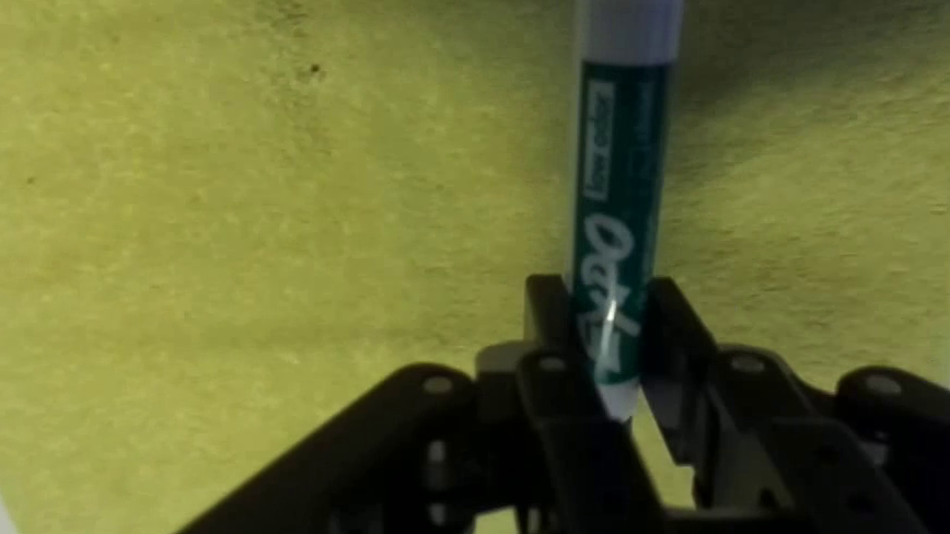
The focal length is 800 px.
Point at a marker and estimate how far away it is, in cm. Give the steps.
Position in the image: (624, 139)
Edge pixels: (575, 183), (662, 189)
Span in the image = √((662 − 575)² + (189 − 183)²) = 87 px
Physical span ≈ 1.6 cm
Depth = focal length × physical span ÷ span in the image = 800 × 1.6 ÷ 87 = 14.7 cm
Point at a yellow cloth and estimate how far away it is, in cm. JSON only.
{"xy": [192, 205], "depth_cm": 22.9}
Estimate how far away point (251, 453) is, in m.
0.275
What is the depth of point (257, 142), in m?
0.217
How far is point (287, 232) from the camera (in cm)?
22.9
